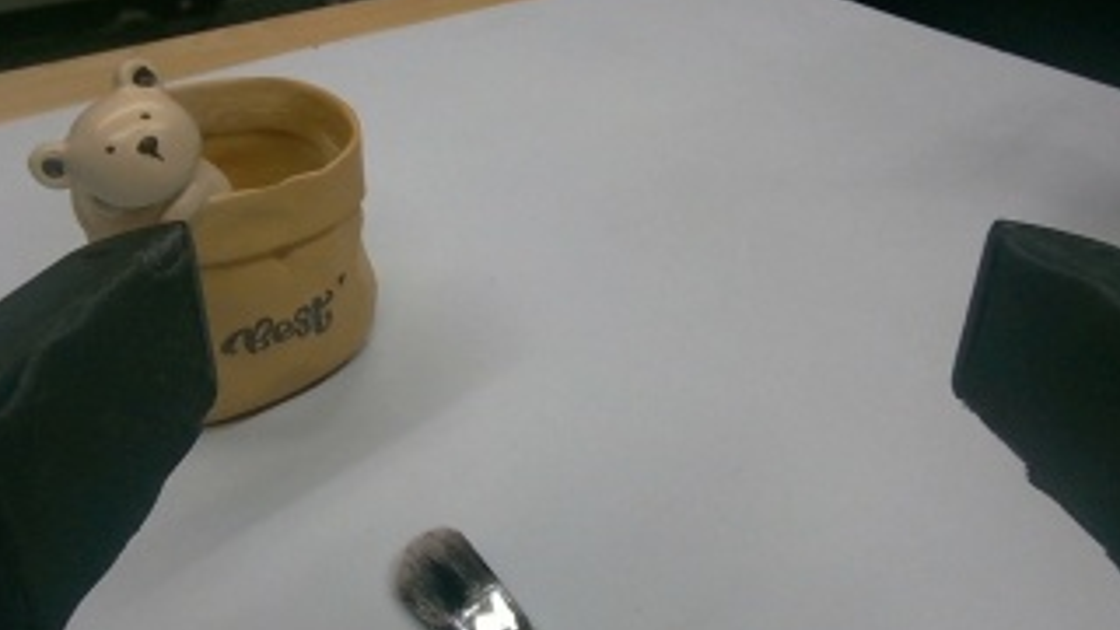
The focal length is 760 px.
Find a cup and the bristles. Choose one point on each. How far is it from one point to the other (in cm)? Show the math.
Cup: at (264, 250), depth ~ 19.7 cm
Bristles: at (449, 582), depth ~ 19.0 cm
Gap in the image plane ~ 9.7 cm
Depth gap = 19.7 - 19.0 = 0.7 cm
Total distance = sqrt(gap in the image plane**2 + depth gap**2) = sqrt(9.7**2 + 0.7**2) = 9.7 cm
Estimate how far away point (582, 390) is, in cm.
25.1
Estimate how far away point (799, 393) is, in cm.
26.0
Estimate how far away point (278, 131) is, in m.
0.24
